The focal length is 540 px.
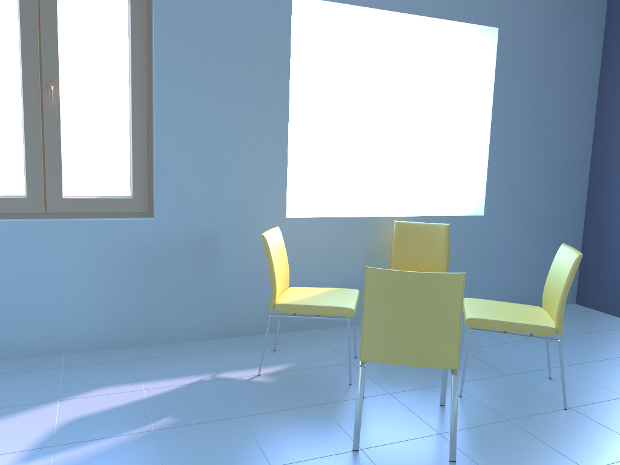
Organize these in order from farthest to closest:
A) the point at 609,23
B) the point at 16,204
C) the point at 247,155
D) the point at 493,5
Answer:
1. the point at 609,23
2. the point at 493,5
3. the point at 247,155
4. the point at 16,204

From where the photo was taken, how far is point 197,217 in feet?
9.87

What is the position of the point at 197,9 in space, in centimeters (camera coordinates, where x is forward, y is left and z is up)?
(285, 60, 118)

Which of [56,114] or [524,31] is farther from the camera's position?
[524,31]

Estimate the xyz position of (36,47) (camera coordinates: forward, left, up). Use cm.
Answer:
(264, 135, 91)

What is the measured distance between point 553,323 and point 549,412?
0.39 metres

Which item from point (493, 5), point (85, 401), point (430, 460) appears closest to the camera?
point (430, 460)

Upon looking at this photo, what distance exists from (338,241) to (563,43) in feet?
7.21

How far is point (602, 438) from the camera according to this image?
2149mm

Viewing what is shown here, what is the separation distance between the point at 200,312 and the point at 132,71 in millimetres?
1365

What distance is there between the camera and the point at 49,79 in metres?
2.68

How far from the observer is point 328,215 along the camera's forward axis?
3.43 meters

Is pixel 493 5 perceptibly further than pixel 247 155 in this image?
Yes

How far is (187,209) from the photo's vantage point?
2.98 metres

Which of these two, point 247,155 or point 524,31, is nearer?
point 247,155

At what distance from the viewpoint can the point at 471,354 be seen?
3044 millimetres

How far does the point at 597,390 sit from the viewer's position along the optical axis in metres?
2.61

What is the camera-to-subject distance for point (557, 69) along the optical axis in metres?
3.84

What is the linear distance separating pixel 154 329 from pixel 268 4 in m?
1.92

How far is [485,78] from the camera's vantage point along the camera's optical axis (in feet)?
12.2

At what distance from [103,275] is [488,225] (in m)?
2.56

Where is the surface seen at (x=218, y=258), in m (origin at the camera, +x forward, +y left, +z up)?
(3.09, 0.53, -0.15)

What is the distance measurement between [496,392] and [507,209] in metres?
1.67
